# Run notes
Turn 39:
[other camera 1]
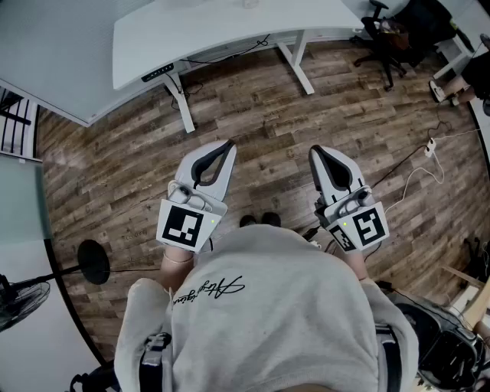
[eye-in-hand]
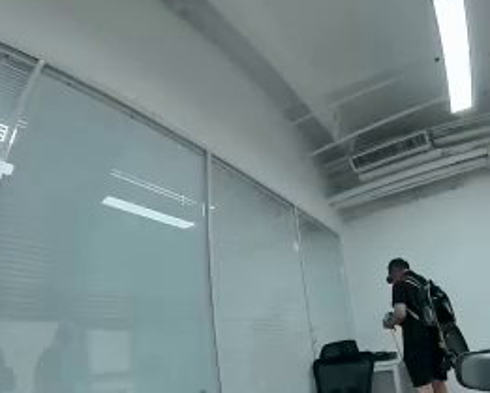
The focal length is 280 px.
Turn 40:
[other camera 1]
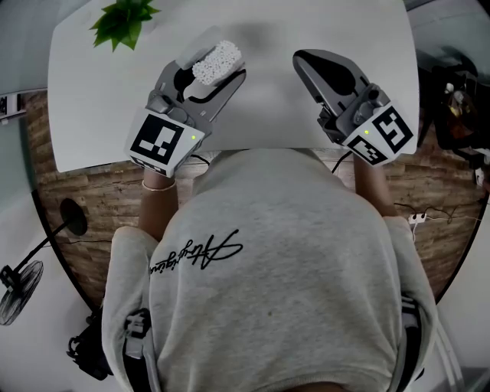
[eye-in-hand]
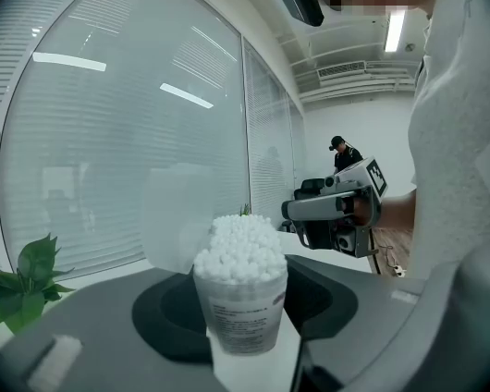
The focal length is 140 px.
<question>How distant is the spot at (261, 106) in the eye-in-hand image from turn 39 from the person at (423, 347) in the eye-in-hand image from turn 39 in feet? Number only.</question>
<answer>8.6</answer>
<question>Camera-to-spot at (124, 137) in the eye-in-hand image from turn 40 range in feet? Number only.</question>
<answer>1.1</answer>
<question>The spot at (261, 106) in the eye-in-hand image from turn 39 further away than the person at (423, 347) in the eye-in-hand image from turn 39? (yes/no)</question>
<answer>yes</answer>
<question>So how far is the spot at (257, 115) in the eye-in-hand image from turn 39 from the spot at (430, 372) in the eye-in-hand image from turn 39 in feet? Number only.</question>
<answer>8.9</answer>
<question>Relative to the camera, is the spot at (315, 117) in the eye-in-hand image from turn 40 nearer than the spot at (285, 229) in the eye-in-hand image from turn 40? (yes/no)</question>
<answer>no</answer>
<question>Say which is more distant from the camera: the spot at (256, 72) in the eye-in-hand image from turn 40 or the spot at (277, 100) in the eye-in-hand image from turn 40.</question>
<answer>spot at (277, 100) in the eye-in-hand image from turn 40</answer>
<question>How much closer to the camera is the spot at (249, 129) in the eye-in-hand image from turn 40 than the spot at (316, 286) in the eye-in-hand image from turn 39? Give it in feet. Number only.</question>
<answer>5.0</answer>
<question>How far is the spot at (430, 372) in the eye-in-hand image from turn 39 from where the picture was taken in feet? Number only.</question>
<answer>5.4</answer>
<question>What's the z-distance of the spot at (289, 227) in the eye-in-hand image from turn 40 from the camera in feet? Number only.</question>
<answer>4.4</answer>
